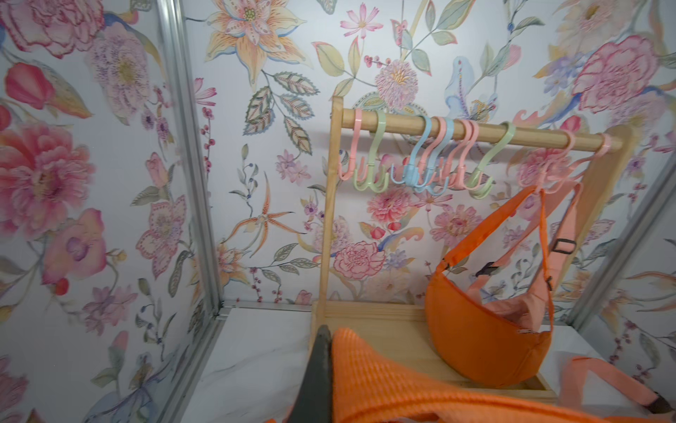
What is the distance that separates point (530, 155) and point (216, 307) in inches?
38.47

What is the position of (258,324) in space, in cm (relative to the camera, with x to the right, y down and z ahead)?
(-21.9, 31.6, 68.0)

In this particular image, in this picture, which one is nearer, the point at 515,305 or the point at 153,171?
the point at 153,171

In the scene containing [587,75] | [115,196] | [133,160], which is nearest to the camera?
[115,196]

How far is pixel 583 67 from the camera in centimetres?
53.1

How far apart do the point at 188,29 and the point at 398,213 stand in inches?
24.65

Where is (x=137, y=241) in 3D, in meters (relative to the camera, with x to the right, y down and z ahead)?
(-0.369, 0.062, 0.443)

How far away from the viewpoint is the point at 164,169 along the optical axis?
1.628 feet

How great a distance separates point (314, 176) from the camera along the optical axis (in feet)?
2.032

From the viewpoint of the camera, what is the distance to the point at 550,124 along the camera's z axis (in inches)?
22.82

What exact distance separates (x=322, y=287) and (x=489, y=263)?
447 millimetres

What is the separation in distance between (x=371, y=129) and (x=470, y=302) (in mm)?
492

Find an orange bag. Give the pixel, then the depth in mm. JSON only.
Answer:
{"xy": [482, 329], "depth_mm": 582}

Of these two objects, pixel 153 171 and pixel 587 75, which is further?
pixel 587 75

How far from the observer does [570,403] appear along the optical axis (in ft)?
1.836

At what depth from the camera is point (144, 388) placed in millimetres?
492

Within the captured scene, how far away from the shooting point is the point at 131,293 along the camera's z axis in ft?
1.444

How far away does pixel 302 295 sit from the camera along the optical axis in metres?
0.774
